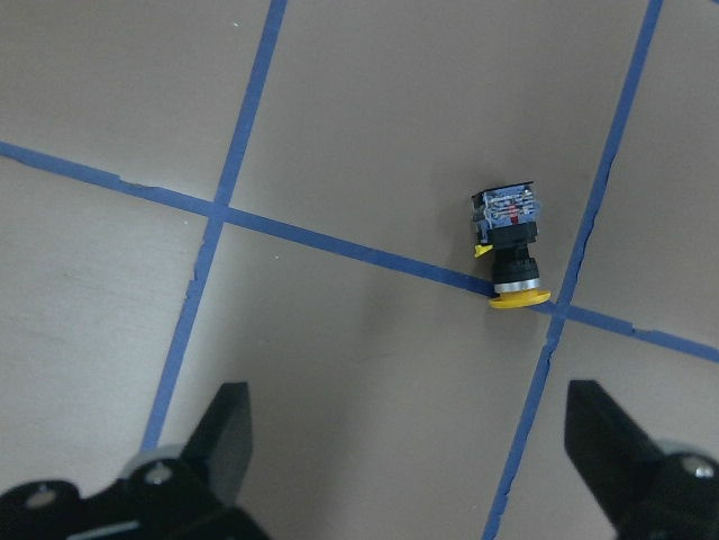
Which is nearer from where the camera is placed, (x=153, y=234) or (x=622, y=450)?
(x=622, y=450)

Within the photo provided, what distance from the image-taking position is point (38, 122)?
318 mm

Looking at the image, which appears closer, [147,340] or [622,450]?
[622,450]

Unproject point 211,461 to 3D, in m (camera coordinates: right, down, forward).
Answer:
(-0.034, 0.041, 0.112)

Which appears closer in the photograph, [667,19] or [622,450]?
[622,450]

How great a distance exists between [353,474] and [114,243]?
0.701 feet

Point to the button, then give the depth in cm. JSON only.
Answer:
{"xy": [511, 253], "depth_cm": 32.7}

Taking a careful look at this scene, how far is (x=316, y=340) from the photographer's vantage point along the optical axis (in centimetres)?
34.3

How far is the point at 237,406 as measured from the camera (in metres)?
0.13

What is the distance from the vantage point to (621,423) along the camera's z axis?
0.394 feet

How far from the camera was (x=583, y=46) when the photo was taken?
0.35 m

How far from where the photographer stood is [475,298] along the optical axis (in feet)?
1.16

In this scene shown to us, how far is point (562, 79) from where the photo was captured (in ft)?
1.15

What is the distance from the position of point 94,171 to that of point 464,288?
24.5 cm

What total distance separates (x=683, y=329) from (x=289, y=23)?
33.9cm

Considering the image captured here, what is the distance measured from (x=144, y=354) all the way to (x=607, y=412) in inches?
11.31

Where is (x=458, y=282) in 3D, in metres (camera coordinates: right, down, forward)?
(0.060, 0.010, 0.351)

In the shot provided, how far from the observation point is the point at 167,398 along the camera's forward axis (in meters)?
0.34
